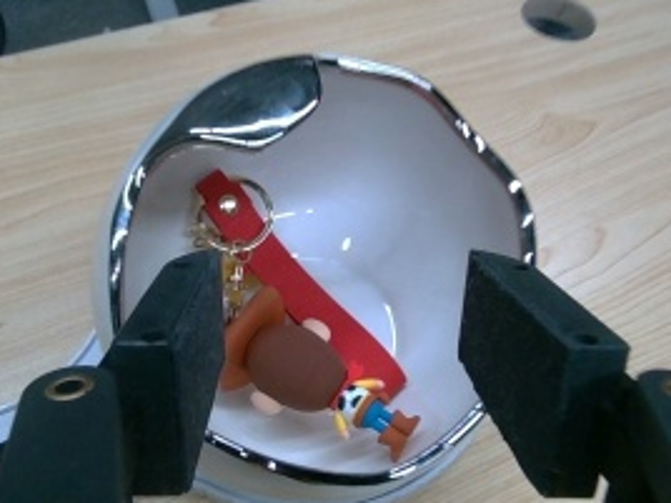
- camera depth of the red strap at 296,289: 20.4 cm
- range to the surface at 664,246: 28.4 cm
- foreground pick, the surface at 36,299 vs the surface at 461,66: the surface at 36,299
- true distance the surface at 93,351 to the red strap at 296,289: 8.5 cm
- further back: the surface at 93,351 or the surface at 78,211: the surface at 78,211
